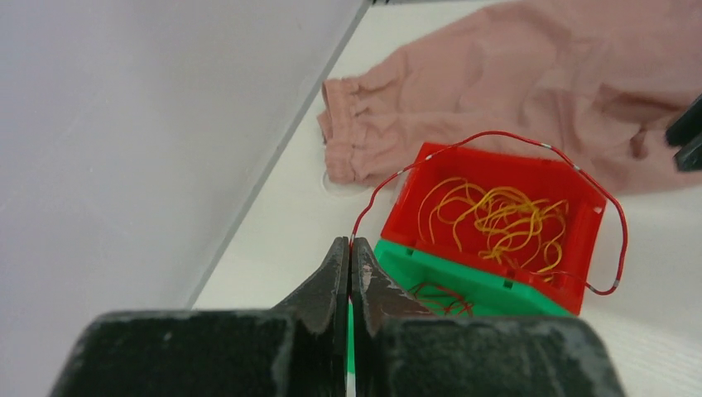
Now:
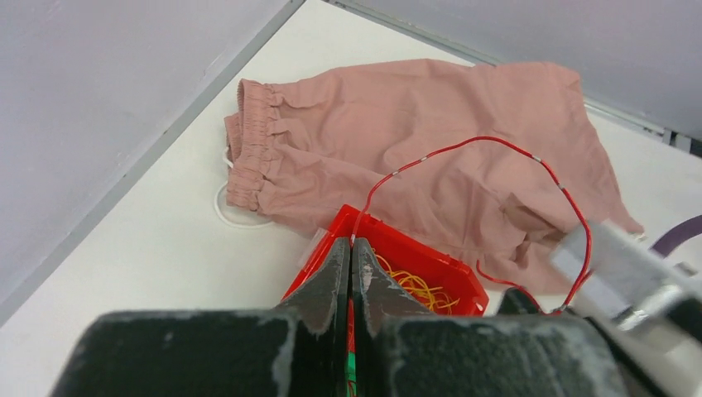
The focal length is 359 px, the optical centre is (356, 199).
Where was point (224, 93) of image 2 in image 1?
[315, 101]
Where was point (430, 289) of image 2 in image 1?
[534, 202]
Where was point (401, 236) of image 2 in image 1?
[483, 153]
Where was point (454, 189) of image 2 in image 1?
[539, 107]
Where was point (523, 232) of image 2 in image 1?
[635, 125]
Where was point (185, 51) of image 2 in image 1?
[279, 77]
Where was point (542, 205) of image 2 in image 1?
[649, 86]
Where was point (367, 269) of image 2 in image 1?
on the gripper
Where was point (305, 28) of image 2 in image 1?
[370, 32]
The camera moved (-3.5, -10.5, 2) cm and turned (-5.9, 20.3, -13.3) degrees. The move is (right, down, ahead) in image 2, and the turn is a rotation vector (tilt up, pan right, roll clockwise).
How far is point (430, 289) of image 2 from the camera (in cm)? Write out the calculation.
Same point in image 1: (534, 202)
Lens distortion: small
With the camera's turn undone = (534, 202) rotated by (5.9, -20.3, 13.3) degrees = (394, 189)
Parallax in y = 189 - 289 = -100 px
Pixels from centre = 189 - 199 = -10 px
Depth = (focal length * move down - pixels from centre * move ahead) / parallax = (359 * (-10.5) - (-10) * 2) / (-100) = (-3769.5 - (-20)) / (-100) = -3749.5 / (-100) = 37.5 cm
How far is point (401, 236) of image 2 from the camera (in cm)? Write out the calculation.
Same point in image 1: (483, 153)
Lens distortion: small
With the camera's turn undone = (483, 153) rotated by (5.9, -20.3, 13.3) degrees = (364, 134)
Parallax in y = 134 - 236 = -102 px
Pixels from centre = 134 - 199 = -65 px
Depth = (focal length * move down - pixels from centre * move ahead) / parallax = (359 * (-10.5) - (-65) * 2) / (-102) = (-3769.5 - (-130)) / (-102) = -3639.5 / (-102) = 35.7 cm
